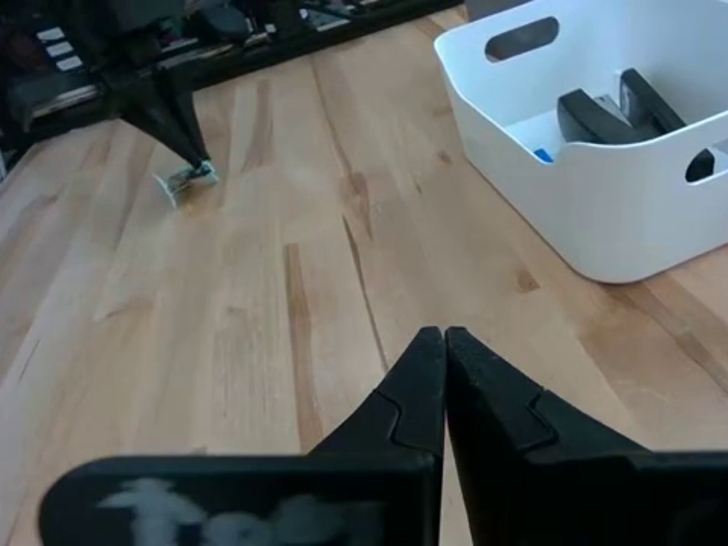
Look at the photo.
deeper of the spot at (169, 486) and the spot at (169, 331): spot at (169, 331)
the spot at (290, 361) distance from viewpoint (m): 0.258
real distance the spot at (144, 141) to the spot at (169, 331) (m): 0.338
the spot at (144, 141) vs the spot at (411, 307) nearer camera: spot at (411, 307)
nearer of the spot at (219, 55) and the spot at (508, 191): spot at (508, 191)
